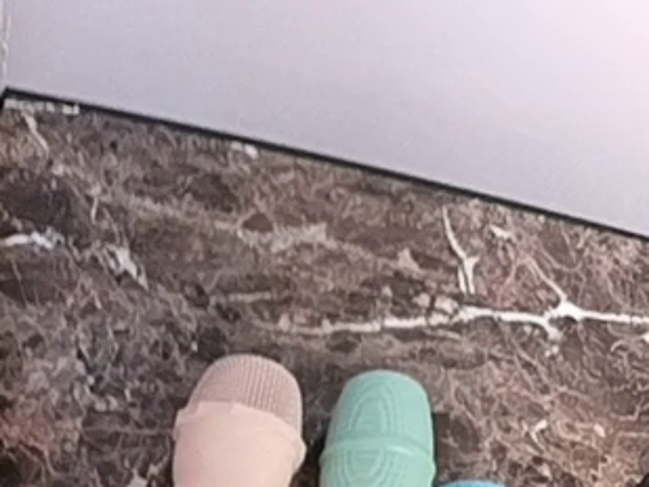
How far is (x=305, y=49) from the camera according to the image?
43.4cm

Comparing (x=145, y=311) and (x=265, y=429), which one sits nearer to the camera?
(x=265, y=429)

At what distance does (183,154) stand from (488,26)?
20.0cm

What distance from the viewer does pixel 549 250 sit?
449 mm

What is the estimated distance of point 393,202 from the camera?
439 mm

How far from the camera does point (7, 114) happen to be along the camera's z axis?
39.7 cm

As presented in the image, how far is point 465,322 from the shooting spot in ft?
1.255

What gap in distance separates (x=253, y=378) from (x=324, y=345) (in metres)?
0.084

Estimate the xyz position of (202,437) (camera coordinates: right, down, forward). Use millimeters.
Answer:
(-42, 68, 244)

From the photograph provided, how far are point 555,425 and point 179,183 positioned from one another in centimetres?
24.0

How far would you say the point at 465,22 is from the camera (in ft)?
1.373

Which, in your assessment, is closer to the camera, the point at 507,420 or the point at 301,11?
the point at 507,420

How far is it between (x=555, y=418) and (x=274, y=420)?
17.0 centimetres

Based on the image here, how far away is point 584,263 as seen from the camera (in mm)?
453

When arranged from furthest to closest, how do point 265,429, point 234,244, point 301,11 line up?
point 301,11
point 234,244
point 265,429

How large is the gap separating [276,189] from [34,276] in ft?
0.494

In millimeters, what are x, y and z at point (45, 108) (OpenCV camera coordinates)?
(-170, -82, 412)

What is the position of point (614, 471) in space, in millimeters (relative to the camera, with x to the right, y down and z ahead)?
(147, 116, 334)

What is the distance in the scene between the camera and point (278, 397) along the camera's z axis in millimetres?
261

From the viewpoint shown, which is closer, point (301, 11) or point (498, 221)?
point (301, 11)

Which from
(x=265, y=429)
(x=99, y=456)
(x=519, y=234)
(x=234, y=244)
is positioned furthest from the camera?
(x=519, y=234)

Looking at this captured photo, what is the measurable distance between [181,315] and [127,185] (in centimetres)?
9.3

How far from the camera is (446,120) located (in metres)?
0.466
